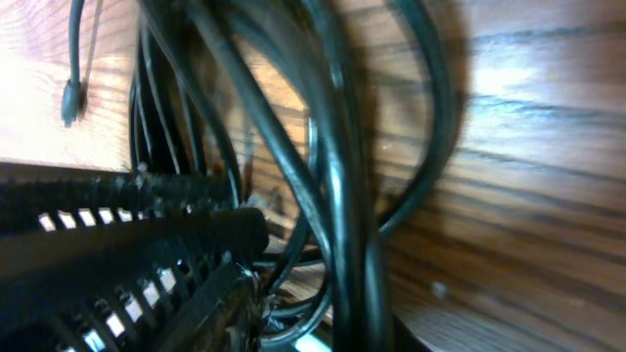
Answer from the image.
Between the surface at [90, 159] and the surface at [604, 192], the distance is 279 millimetres.
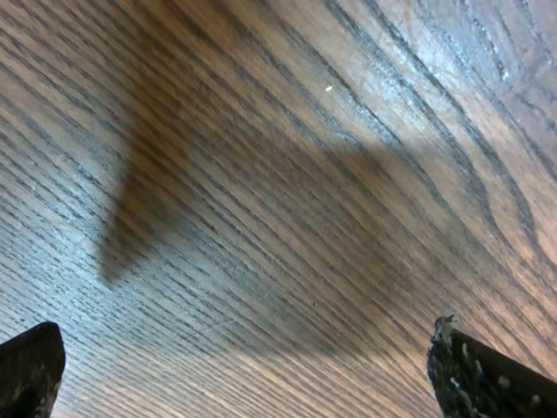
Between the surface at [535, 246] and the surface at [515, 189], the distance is 20 millimetres.
